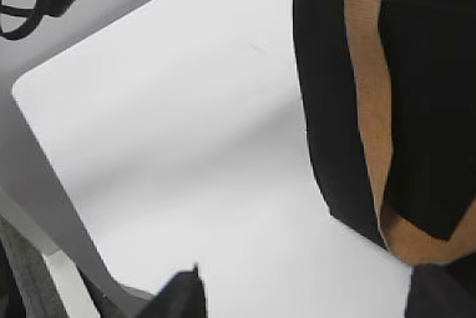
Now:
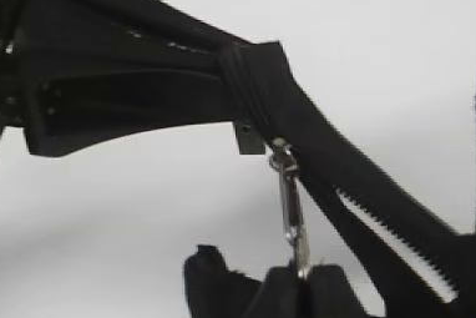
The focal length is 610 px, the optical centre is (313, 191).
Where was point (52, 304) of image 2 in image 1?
[145, 213]
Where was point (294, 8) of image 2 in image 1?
[263, 25]
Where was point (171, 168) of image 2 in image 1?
[205, 125]
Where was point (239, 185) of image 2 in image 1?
[258, 119]
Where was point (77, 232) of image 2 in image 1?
[148, 174]
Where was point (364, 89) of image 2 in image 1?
hidden
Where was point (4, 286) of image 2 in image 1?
[102, 216]
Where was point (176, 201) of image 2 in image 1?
[215, 139]
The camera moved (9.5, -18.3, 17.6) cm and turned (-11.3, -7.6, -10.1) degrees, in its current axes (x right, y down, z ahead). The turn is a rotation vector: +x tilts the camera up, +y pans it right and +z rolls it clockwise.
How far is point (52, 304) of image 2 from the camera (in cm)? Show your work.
Same point in image 1: (145, 213)
Lens distortion: small
Corrected for the turn = (145, 213) rotated by (11.3, 7.6, 10.1) degrees = (237, 71)
Disparity in y = 71 - 304 = -233 px
Pixels from centre = 71 - 191 = -120 px
Depth = (focal length * move down - pixels from centre * move ahead) / disparity = (610 * (-18.3) - (-120) * 17.6) / (-233) = (-11163 - (-2112)) / (-233) = -9051 / (-233) = 38.8 cm
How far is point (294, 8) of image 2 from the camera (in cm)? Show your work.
Same point in image 1: (263, 25)
Lens distortion: small
Corrected for the turn = (263, 25) rotated by (11.3, 7.6, 10.1) degrees = (387, -113)
Disparity in y = -113 - 8 = -121 px
Pixels from centre = -113 - 191 = -304 px
Depth = (focal length * move down - pixels from centre * move ahead) / disparity = (610 * (-18.3) - (-304) * 17.6) / (-121) = (-11163 - (-5350.4)) / (-121) = -5812.6 / (-121) = 48.0 cm
